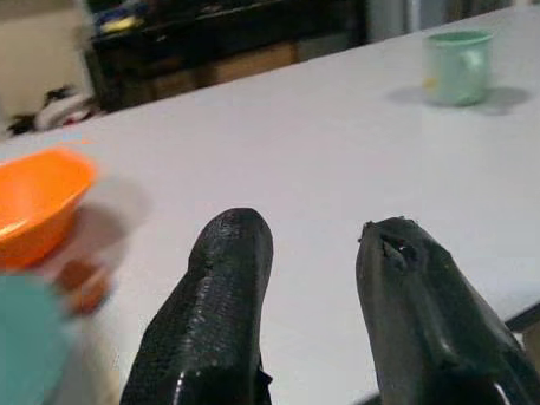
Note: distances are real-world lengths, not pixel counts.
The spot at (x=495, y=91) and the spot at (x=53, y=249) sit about 22 inches from each other.
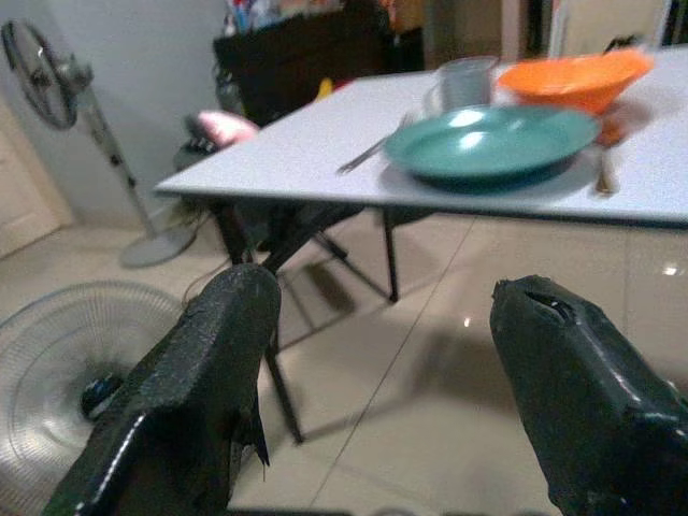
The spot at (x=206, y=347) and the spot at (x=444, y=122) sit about 21 inches from each other.
